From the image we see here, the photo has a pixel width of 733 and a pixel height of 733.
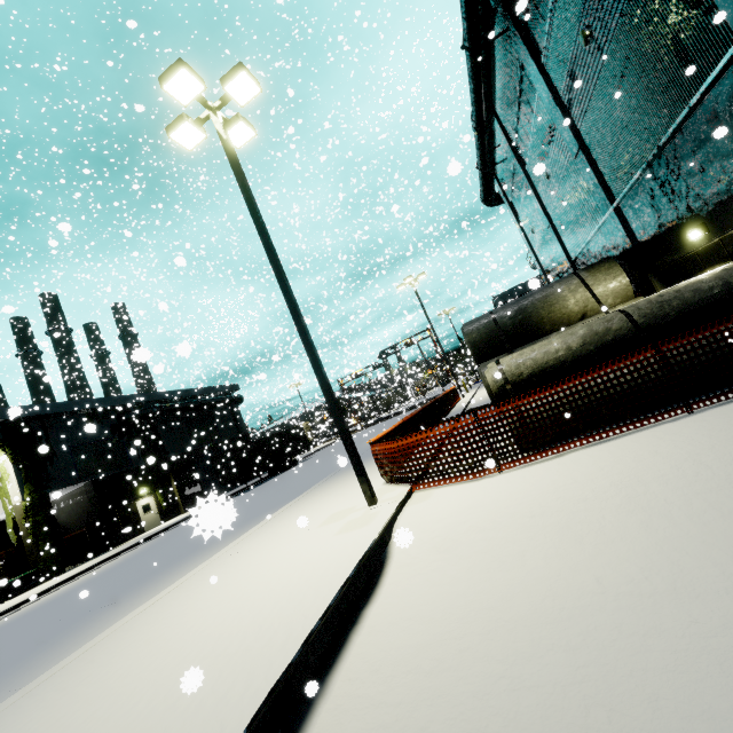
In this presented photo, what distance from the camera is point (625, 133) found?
10.3 m

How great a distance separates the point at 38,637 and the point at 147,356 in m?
12.4

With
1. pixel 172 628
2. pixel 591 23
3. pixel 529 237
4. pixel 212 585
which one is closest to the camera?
pixel 172 628

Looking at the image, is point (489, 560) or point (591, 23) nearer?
point (489, 560)

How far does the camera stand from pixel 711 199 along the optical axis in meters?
8.36

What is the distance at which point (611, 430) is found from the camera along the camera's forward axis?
6.01 metres

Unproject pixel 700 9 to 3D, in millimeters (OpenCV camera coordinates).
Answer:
(5989, -6400, 6574)

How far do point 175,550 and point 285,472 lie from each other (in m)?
18.0

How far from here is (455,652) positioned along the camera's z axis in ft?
10.6

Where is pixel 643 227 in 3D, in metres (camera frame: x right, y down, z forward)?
(8.82, -4.44, 11.69)

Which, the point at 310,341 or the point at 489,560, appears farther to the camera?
the point at 310,341

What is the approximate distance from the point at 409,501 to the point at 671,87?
10.5 metres

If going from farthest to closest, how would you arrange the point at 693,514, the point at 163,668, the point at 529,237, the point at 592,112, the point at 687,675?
the point at 529,237
the point at 592,112
the point at 163,668
the point at 693,514
the point at 687,675

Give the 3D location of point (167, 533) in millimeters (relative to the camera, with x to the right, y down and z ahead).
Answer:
(-12403, 10401, 22875)

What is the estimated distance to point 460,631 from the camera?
11.4 ft

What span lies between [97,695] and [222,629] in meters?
1.46

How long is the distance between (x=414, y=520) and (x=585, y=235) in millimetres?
16312

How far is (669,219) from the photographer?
33.4ft

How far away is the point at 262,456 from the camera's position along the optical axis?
3181 cm

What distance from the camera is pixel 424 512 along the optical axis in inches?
247

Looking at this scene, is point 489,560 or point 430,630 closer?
point 430,630

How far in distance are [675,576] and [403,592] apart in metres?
2.83

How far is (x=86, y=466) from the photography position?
85.8ft
